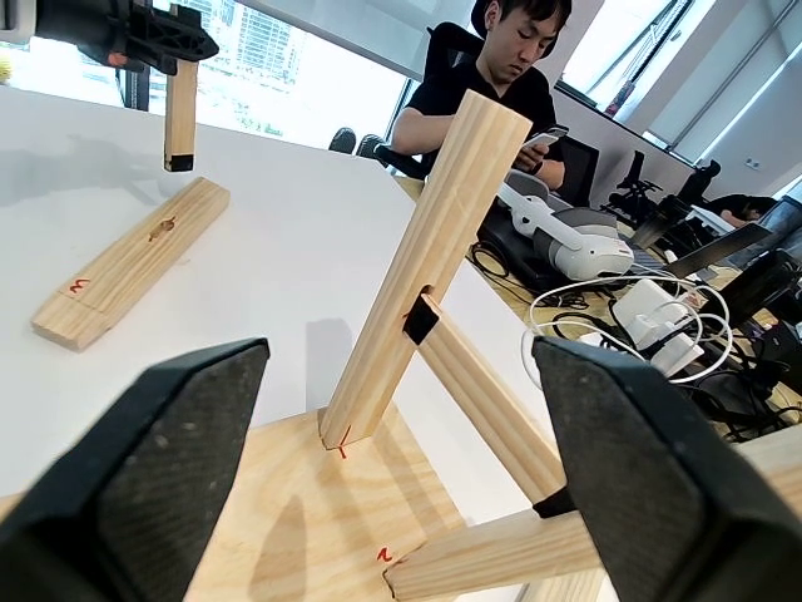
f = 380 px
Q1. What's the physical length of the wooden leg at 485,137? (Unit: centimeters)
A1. about 21.2 cm

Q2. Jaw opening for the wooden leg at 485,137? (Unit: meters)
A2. about 0.034 m

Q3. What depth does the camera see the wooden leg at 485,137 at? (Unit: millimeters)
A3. about 174 mm

